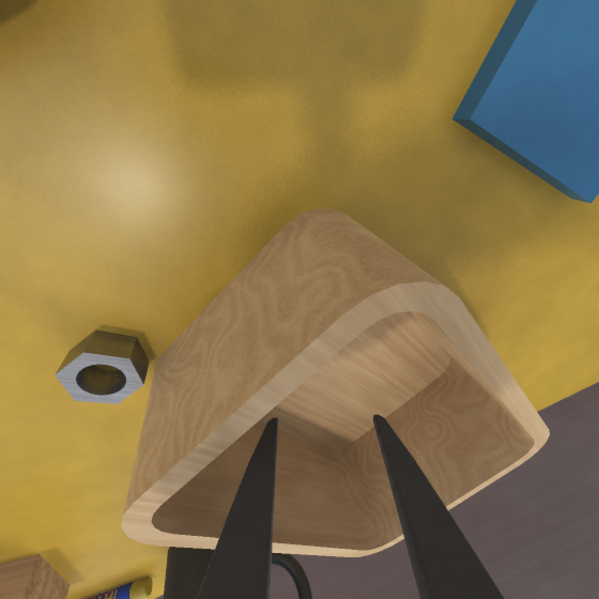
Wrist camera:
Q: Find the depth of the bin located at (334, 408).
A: From where the picture was taken, the bin located at (334, 408) is about 17.8 cm away.
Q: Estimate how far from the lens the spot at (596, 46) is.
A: Relative to the camera, the spot at (596, 46) sits at a depth of 9.7 cm.
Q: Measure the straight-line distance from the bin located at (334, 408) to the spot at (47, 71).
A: The segment joining the bin located at (334, 408) and the spot at (47, 71) has a length of 18.5 cm.
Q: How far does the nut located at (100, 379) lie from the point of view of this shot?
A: From the lens, the nut located at (100, 379) is about 12.0 cm away.
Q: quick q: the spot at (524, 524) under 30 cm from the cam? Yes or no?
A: no
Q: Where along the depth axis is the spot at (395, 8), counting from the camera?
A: The camera depth at the spot at (395, 8) is 8.5 cm.
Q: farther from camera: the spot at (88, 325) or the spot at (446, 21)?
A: Depth comparison of the spot at (88, 325) and the spot at (446, 21): the farther is the spot at (88, 325).
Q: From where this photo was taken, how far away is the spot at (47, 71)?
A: The range from the camera to the spot at (47, 71) is 7.4 cm.
